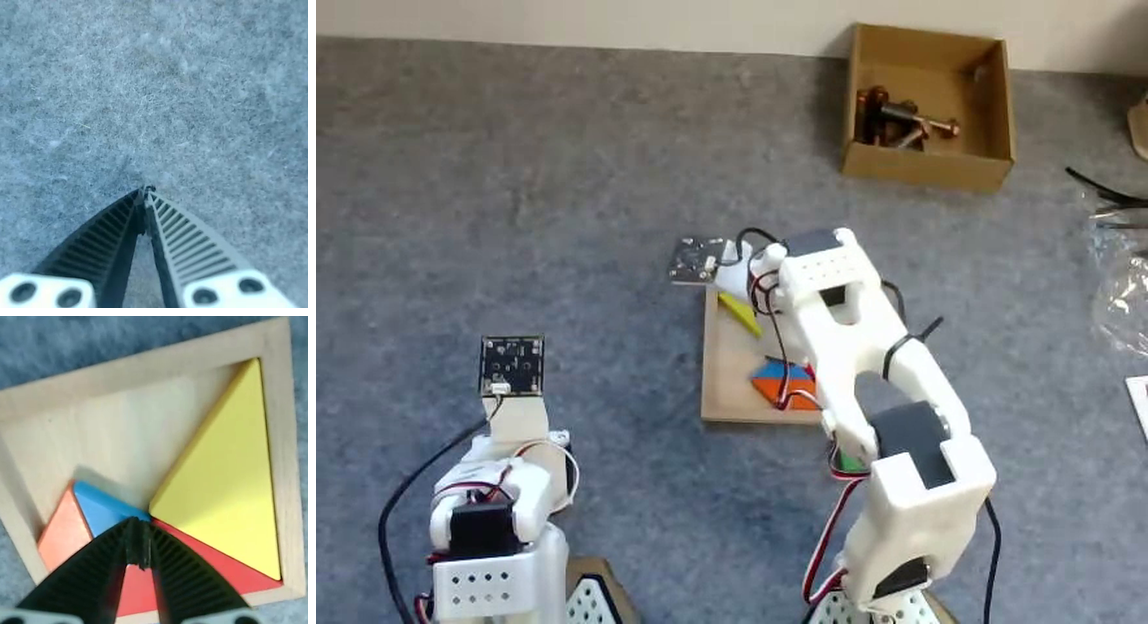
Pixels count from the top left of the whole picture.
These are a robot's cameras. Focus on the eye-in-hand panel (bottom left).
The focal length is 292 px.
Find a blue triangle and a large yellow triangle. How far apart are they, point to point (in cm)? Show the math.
Blue triangle: at (102, 511), depth ≈ 11.7 cm
Large yellow triangle: at (229, 486), depth ≈ 11.3 cm
Offset across the image ≈ 5.1 cm
Depth offset = 11.7 - 11.3 = 0.4 cm
Total distance = √(offset across the image² + depth offset²) = √(5.1² + 0.4²) = 5.1 cm
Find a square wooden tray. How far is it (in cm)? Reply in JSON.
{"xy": [138, 377], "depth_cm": 9.9}
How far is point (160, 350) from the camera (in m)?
0.095
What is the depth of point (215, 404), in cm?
10.8
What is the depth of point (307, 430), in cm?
11.4
